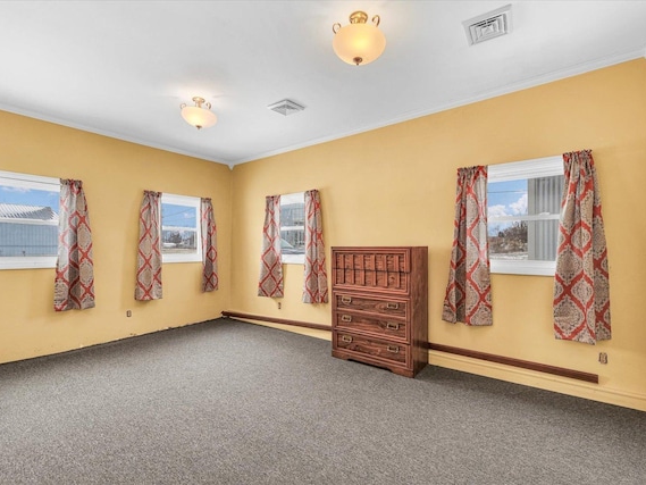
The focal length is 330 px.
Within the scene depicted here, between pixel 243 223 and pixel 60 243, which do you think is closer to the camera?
pixel 60 243

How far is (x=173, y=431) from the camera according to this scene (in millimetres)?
2214

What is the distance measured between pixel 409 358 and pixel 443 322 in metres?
0.60

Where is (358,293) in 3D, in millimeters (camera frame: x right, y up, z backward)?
(385, -559, -3558)

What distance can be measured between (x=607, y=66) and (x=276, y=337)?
14.6ft

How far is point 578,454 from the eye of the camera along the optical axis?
197 cm

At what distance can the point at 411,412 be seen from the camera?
8.10 ft

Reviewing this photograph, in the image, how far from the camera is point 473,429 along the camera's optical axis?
7.34 feet

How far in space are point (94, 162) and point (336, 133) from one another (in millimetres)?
3112

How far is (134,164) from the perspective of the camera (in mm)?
4524

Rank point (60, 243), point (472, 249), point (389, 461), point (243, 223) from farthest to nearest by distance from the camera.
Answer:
point (243, 223) > point (60, 243) > point (472, 249) > point (389, 461)

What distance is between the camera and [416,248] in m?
3.27

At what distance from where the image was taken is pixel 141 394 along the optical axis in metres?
2.76

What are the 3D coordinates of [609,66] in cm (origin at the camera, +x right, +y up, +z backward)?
(233, 143, -264)

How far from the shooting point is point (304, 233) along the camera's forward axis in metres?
4.62

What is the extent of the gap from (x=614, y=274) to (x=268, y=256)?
12.9 ft

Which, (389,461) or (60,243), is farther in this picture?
(60,243)

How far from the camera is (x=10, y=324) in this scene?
138 inches

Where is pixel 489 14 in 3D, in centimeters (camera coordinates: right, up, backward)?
(107, 147, -209)

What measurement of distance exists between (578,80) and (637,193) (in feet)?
3.51

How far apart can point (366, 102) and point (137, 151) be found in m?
3.25

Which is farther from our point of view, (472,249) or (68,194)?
(68,194)

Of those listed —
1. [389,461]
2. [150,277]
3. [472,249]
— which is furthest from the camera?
[150,277]
